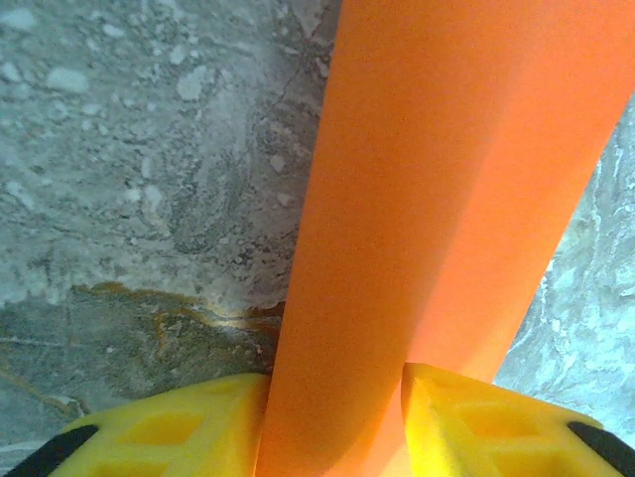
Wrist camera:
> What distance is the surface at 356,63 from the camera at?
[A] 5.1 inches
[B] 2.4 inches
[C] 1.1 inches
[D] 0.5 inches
[B] 2.4 inches
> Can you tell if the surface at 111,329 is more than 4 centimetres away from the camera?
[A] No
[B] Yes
[B] Yes
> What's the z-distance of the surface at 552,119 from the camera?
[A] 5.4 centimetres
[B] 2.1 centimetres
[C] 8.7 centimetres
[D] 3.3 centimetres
[C] 8.7 centimetres
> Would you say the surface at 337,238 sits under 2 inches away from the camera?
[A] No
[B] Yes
[A] No
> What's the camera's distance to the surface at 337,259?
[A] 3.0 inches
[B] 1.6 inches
[A] 3.0 inches
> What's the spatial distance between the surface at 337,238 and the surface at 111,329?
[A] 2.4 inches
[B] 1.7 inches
[B] 1.7 inches
